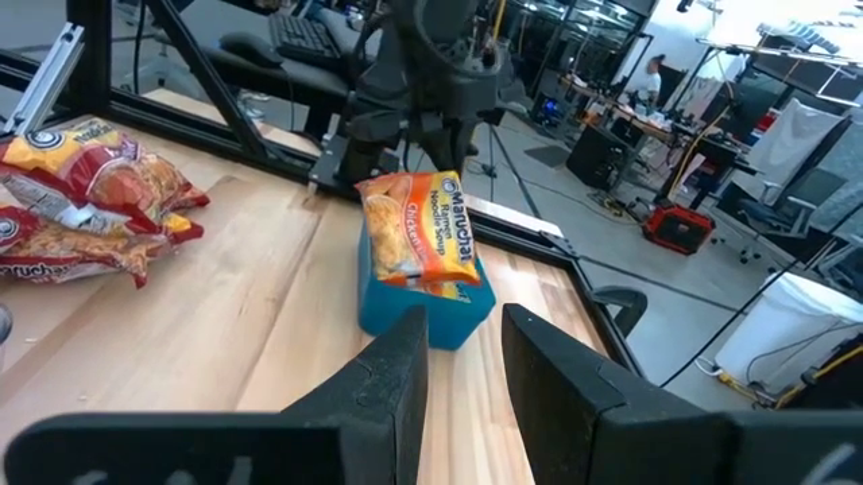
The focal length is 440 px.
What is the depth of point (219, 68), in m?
0.833
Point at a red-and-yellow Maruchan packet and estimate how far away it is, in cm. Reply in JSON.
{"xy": [418, 224], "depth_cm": 42.1}
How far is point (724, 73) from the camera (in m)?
3.980
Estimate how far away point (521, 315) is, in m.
0.098
